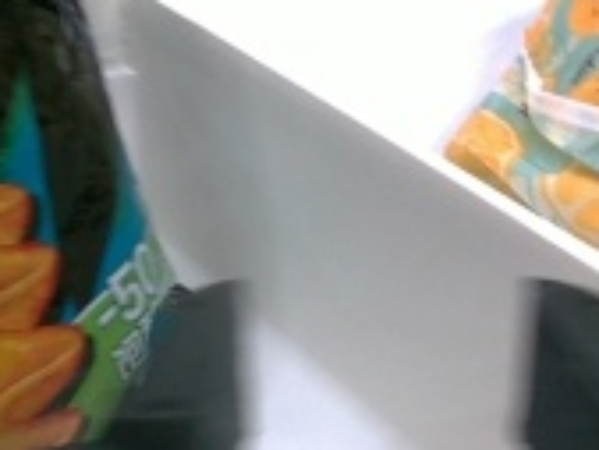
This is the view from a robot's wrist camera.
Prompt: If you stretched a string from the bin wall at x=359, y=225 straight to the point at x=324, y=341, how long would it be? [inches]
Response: 1.7

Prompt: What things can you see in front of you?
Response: A dark snack-like package, an orange-patterned package, a white divider and dark gripper fingers.

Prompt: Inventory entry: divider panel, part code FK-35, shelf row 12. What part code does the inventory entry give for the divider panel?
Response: The inventory entry gives the part code FK-35.

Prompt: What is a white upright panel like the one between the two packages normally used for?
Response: It is normally used to separate items or keep them contained.

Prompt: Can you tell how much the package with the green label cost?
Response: No, I can't tell from the photo what that package cost.

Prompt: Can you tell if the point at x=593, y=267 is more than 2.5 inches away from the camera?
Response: yes

